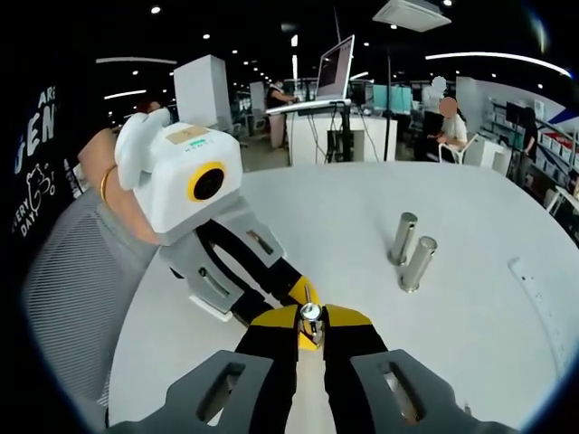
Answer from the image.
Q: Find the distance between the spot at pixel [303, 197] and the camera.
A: 14.3 inches.
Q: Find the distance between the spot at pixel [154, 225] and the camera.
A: 3.3 inches.
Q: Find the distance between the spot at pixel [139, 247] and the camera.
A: 9.4 inches.
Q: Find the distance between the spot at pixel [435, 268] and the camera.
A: 7.7 inches.
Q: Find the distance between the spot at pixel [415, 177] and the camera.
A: 16.6 inches.
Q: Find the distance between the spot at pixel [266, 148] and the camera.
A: 149.6 inches.
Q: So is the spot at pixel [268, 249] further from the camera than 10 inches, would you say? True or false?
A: False.
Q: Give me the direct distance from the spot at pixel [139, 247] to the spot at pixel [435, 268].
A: 17.7 inches.
